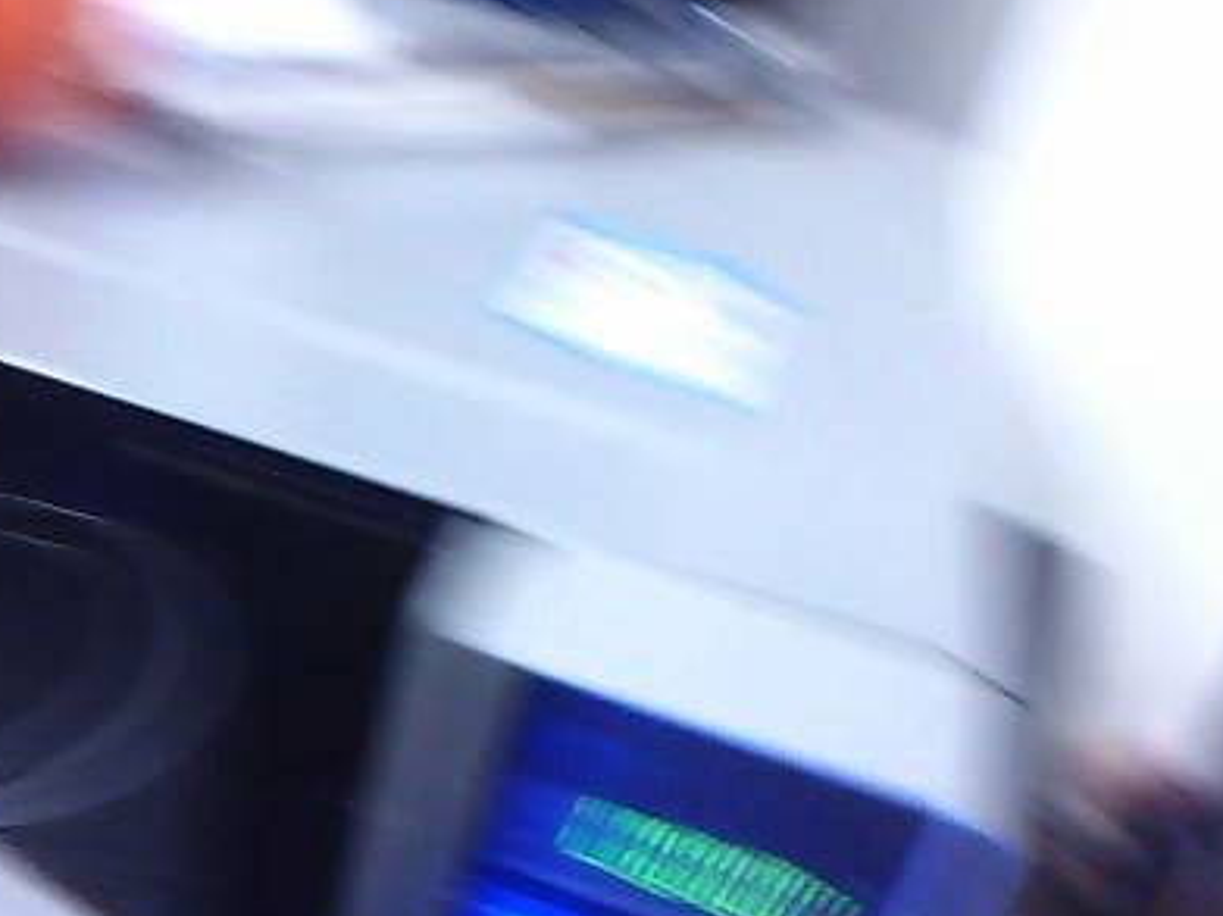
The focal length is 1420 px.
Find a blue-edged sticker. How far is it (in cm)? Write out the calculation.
Location: (655, 307)
Edges: (517, 262), (785, 349)
Apparent span = √((785 − 517)² + (349 − 262)²) = 282 px
Physical span ≈ 6.3 cm
Distance = focal length × physical span ÷ apparent span = 1420 × 6.3 ÷ 282 = 31.7 cm
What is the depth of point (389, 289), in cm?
29.8
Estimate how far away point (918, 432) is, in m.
0.29
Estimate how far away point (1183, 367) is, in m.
0.56
